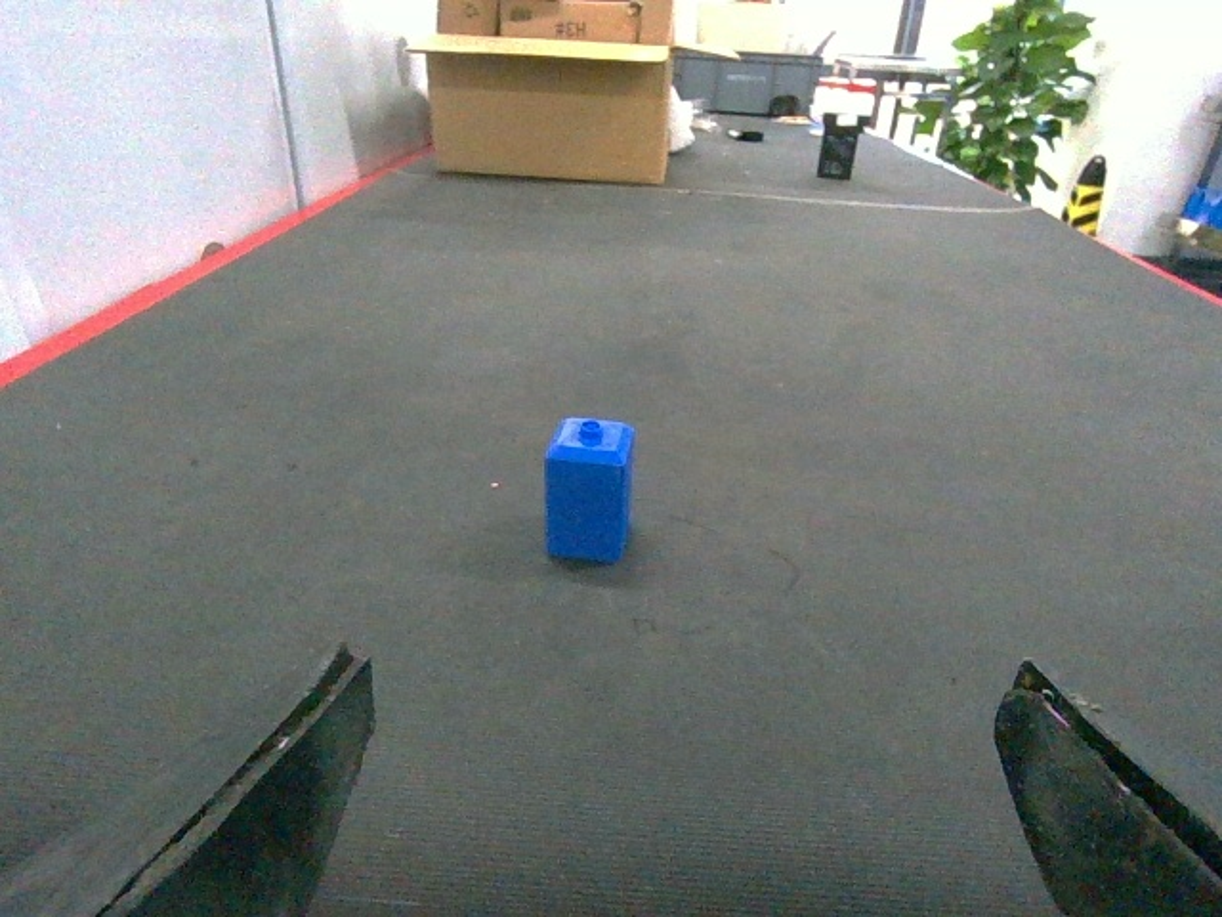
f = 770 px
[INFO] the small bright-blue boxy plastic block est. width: 5 cm
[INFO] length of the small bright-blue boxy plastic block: 8 cm
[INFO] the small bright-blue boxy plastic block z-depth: 42 cm
